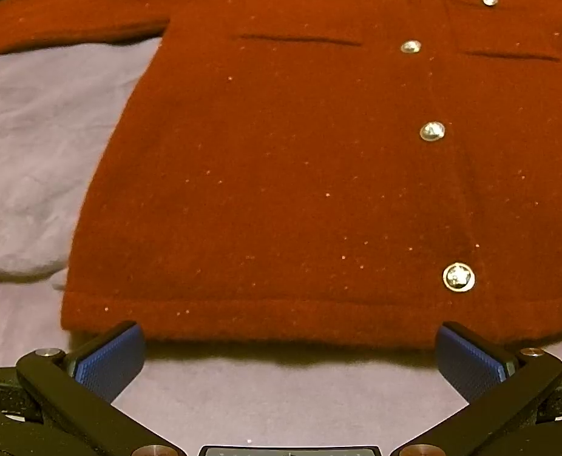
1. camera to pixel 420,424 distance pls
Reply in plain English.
The range from the camera to pixel 420,424 is 22.9 centimetres.
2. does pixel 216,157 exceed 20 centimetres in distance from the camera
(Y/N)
Y
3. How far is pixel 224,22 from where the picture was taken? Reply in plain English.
In this image, the depth of pixel 224,22 is roughly 38.9 centimetres.
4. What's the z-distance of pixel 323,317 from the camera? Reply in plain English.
The photo places pixel 323,317 at a depth of 24.0 centimetres.
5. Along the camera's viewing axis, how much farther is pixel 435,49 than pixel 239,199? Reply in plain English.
Subtracting the depth of pixel 239,199 from that of pixel 435,49 gives 9.3 centimetres.
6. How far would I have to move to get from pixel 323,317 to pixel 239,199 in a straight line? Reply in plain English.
Pixel 323,317 and pixel 239,199 are 9.1 centimetres apart.
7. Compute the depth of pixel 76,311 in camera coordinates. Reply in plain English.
Pixel 76,311 has a depth from the camera of 24.2 centimetres.
